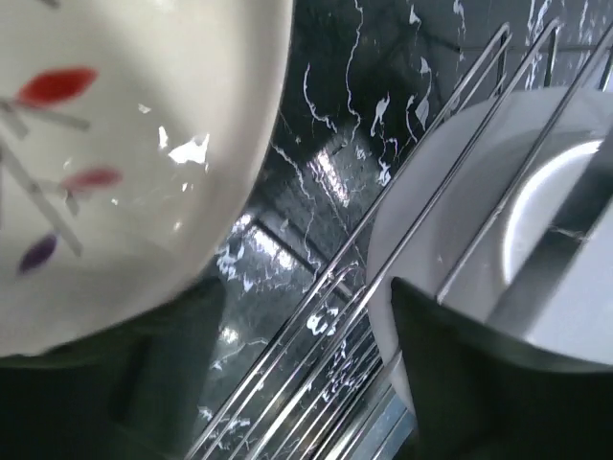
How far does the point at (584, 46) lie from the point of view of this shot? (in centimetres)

42.5 cm.

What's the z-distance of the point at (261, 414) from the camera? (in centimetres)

It's roughly 27.4 cm from the lens.

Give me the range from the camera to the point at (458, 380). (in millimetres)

Its depth is about 75 mm.

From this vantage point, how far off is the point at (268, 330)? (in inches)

Estimated at 8.9 in.

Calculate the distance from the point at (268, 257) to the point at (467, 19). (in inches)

About 7.4 in.

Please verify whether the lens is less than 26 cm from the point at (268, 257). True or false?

True.

